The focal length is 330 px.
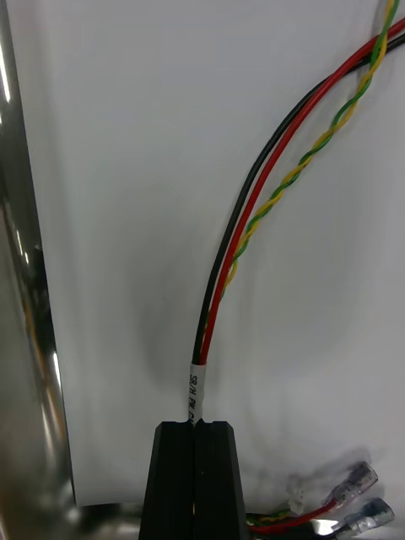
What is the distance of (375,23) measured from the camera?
78mm

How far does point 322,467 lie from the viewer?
0.410 feet

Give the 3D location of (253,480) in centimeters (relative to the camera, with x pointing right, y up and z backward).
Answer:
(2.3, -8.4, -13.1)

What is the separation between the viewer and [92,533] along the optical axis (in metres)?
0.137

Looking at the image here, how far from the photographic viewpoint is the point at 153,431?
12.7 centimetres

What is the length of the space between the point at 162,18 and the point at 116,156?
0.118 feet

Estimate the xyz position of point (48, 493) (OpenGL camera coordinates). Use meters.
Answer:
(-0.060, -0.091, -0.134)

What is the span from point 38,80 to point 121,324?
7.6 centimetres

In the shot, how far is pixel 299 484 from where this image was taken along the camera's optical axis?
0.129 metres

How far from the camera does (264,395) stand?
11.7cm

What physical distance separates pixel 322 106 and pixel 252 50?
2.3 centimetres

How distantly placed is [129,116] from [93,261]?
4.5 cm

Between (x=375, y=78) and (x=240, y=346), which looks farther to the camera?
(x=240, y=346)

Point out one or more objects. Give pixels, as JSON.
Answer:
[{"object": "cable", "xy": [253, 219]}]

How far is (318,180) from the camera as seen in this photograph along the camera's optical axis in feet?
0.300

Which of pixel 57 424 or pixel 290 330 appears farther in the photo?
pixel 57 424

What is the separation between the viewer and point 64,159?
0.317 feet

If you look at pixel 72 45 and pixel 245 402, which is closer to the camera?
pixel 72 45
